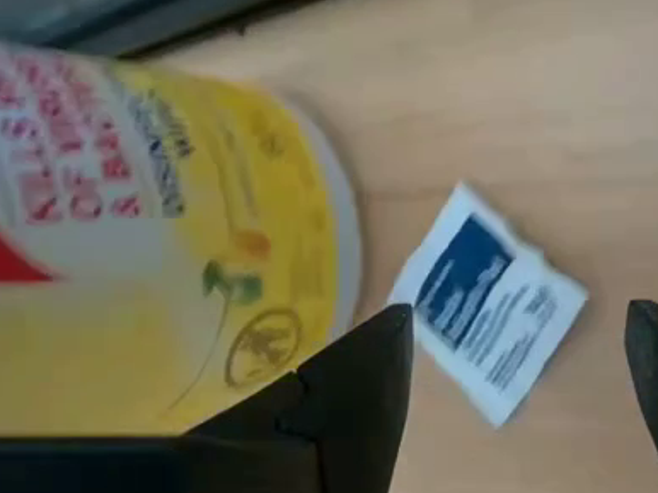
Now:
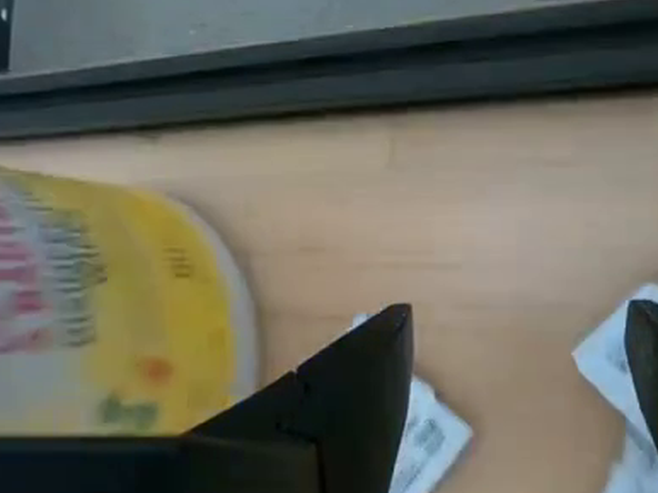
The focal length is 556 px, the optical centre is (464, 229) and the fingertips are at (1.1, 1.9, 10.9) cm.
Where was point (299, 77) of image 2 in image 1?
out of view
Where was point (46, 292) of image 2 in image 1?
[134, 161]
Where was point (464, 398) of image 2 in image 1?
[577, 260]
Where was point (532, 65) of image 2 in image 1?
out of view
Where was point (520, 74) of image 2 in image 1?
out of view
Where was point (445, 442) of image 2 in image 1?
[558, 309]
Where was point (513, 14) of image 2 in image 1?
out of view
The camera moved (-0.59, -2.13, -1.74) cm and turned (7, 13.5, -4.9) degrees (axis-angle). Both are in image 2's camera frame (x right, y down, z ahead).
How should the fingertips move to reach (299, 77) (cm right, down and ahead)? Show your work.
Match in image 1: out of view, so can't triangulate
Depth: about 16.0 cm
Right of the camera = (x - centre x) * depth / focal length = (299 - 464) * 16.0 / 556 = -4.7 cm
Down from the camera = (y - centre y) * depth / focal length = (77 - 229) * 16.0 / 556 = -4.4 cm
From the fingertips = (right, down, depth) - fingertips = (-4.7, -4.4, 16.0) - (1.1, 1.9, 10.9) = (-5.8, -6.3, 5.1) cm
If I closed now, would that point be between the fingertips? no
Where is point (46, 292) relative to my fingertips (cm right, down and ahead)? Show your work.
Match in image 1: (134, 161)
Lens distortion: small
Without the rotation = (134, 161) rotated by (-7, -13.5, 4.9) degrees = (-65, 184)
Parallax in x = -65 - 46 = -111 px
Pixels from centre = -65 - 464 = -529 px
Depth = (focal length * move right - pixels from centre * move ahead) / parallax = (556 * (-0.59) - (-529) * (-1.74)) / (-111) = (-328.04 - 920.46) / (-111) = -1248.5 / (-111) = 11.2 cm
Right of the camera = (x - centre x) * depth / focal length = (46 - 464) * 11.2 / 556 = -8.4 cm
Down from the camera = (y - centre y) * depth / focal length = (292 - 229) * 11.2 / 556 = 1.3 cm
From the fingertips = (right, down, depth) - fingertips = (-8.4, 1.3, 11.2) - (1.1, 1.9, 10.9) = (-9.5, -0.6, 0.3) cm
If I closed now, would that point be between the fingertips? no
